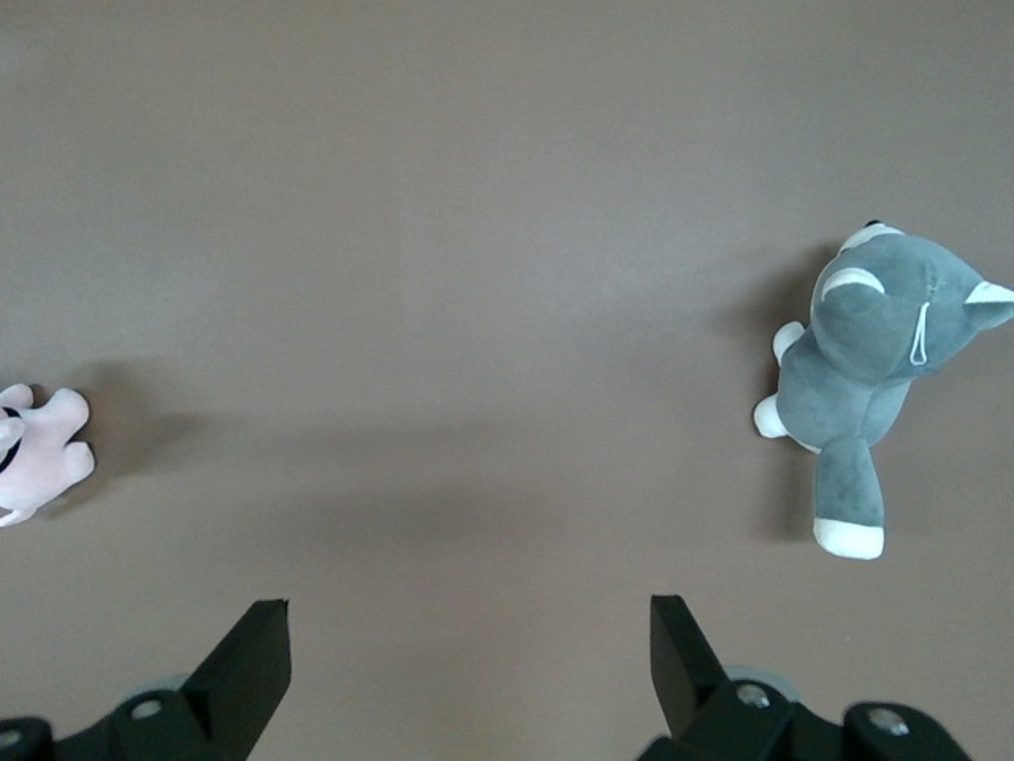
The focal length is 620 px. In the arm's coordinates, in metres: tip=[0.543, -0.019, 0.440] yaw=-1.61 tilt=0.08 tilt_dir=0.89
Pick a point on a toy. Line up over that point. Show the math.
Toy: at (899, 305)
Where the gripper would land: (523, 411)
Offset right in the image ≈ 0.275 m
Offset up in the image ≈ 0.092 m
Image right, in the arm's axes = (cos(yaw), sin(yaw)) = (cos(-1.61), sin(-1.61)) = (-0.039, -0.999)
Image up, in the arm's axes = (-sin(yaw), cos(yaw)) = (0.999, -0.039)
Move = offset right · image right + offset up · image up = 0.275 · (-0.039, -0.999) + 0.092 · (0.999, -0.039) = (0.081, -0.278) m
Target = tip + move = (0.543, -0.019) + (0.081, -0.278) = (0.624, -0.297) m
Distance to move = √(0.081² + (-0.278)²) = 0.290 m
Lined up already (within 0.02 m)? 0.290 ≥ 0.02, so no
